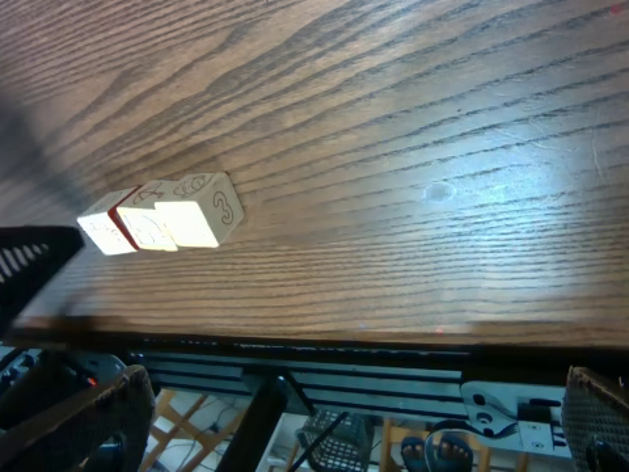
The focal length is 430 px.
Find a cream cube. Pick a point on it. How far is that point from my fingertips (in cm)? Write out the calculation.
Where the fingertips would meet: at (354, 390), depth: about 9.5 cm
Cream cube: at (199, 209), depth: about 21.5 cm
Forward = object depth - fingertip depth = 21.5 - 9.5 = 12.0 cm
Right of the fingertips: about -7.9 cm
Down from the fingertips: about -4.8 cm
Straight-line distance = sqrt(forward^2 + right^2 + down^2) = sqrt(12.0^2 + (-7.9)^2 + (-4.8)^2) = 15.1 cm
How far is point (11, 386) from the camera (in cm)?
39.6
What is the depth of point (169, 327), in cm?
37.0
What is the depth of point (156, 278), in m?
0.328
